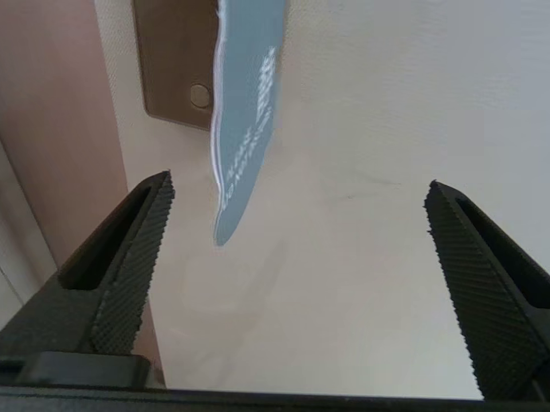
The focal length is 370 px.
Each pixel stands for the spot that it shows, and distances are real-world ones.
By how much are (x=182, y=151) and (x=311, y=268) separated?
0.14m

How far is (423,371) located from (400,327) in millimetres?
65

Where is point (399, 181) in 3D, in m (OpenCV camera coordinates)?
(0.075, -0.015, 0.228)

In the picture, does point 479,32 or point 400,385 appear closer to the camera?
point 479,32

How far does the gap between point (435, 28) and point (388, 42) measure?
0.02 m

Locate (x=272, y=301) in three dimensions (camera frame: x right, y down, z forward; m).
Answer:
(-0.003, 0.088, 0.342)

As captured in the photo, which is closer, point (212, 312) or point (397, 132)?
point (397, 132)

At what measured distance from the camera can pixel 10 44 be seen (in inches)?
16.00

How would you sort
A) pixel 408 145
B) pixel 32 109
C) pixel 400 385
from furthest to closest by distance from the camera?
pixel 32 109, pixel 400 385, pixel 408 145

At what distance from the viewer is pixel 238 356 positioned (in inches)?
17.03

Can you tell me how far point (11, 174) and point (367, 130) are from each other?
0.56m

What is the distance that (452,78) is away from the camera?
183 millimetres

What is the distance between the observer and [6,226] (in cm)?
56.0

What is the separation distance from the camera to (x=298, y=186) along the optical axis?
251 mm

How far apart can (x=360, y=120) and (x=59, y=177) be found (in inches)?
19.44

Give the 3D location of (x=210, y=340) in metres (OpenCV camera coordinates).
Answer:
(-0.076, 0.156, 0.428)

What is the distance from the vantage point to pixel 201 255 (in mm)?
328

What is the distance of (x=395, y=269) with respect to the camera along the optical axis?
0.893 ft

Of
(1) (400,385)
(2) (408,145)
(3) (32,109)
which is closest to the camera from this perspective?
(2) (408,145)

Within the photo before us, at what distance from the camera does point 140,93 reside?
0.780ft

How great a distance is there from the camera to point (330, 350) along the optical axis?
0.36m

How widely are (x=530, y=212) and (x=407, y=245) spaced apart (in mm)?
73

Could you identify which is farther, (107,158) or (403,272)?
(107,158)
